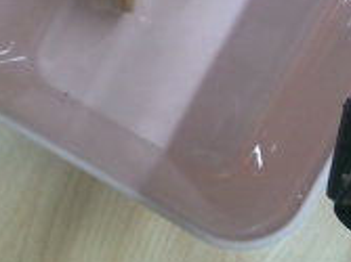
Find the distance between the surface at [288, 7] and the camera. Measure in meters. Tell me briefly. Along the camera's viewing axis, the surface at [288, 7] is 0.274 m out.
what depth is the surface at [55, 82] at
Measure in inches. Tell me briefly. The z-distance from the camera to the surface at [55, 82] is 10.9 in.
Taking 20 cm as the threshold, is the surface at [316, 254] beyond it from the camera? yep
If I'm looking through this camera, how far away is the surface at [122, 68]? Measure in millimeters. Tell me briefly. Along the camera's viewing axis, the surface at [122, 68] is 278 mm out.
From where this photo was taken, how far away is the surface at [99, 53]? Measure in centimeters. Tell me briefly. The estimated depth of the surface at [99, 53] from the camera is 27.7 cm.
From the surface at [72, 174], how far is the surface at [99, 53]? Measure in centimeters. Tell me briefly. The 3D distance between the surface at [72, 174] and the surface at [99, 53] comes to 7.9 cm.
